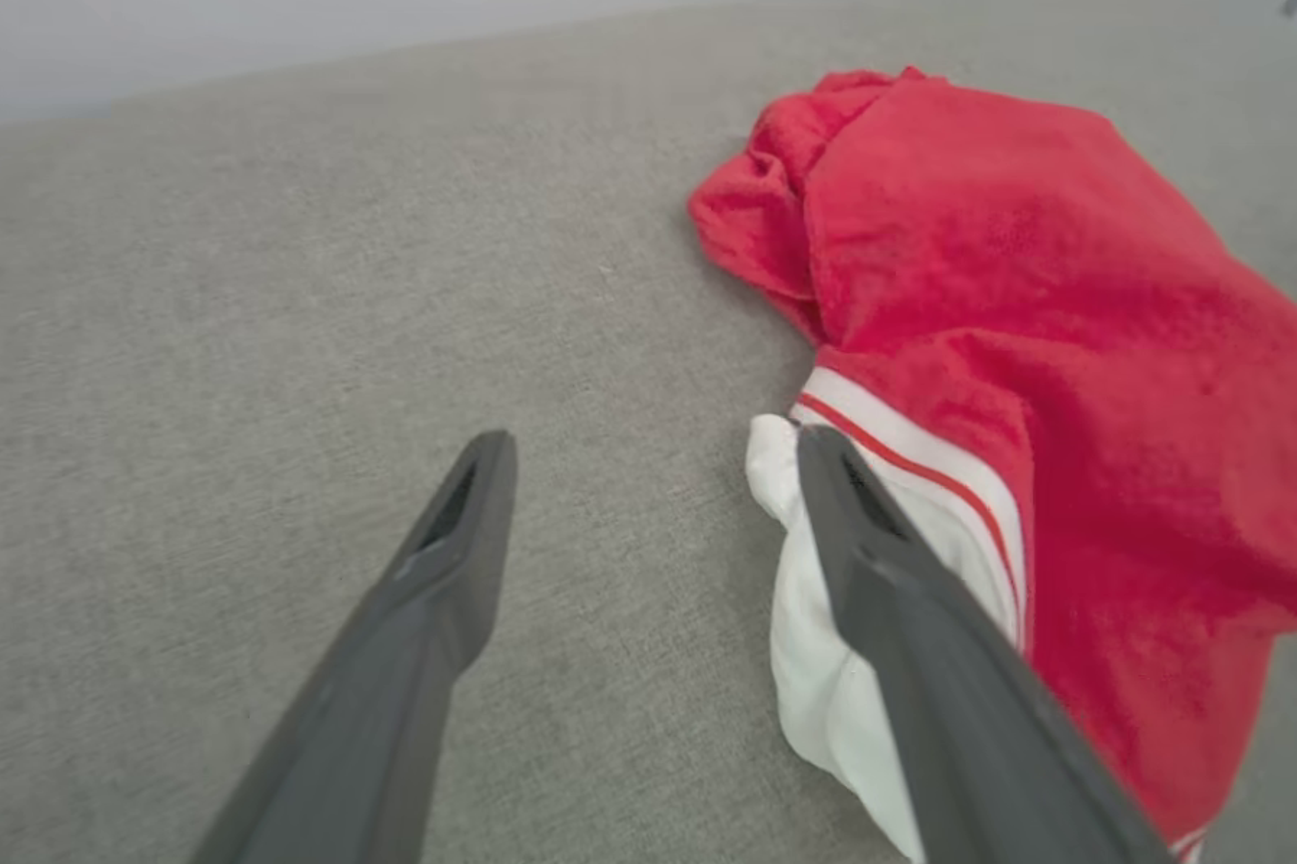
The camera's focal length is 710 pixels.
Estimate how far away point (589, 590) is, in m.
0.195
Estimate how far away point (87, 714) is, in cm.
16.3
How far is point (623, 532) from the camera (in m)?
0.204
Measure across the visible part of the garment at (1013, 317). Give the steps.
Actual size ~ 22.4 cm
Edge pixels: (814, 91), (1288, 630)
Size in the image = sqrt((1288 - 814)**2 + (630 - 91)**2) = 718 px
